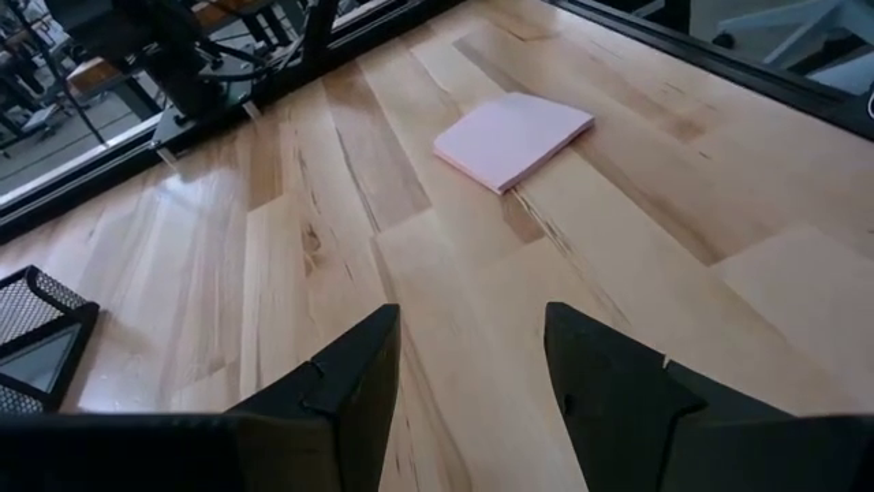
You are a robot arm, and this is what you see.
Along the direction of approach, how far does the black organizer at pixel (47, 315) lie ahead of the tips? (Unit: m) 0.188 meters.
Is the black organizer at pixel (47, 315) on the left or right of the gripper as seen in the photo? Left.
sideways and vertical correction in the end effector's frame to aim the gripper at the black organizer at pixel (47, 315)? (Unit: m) Left 0.299 meters, down 0.099 meters.
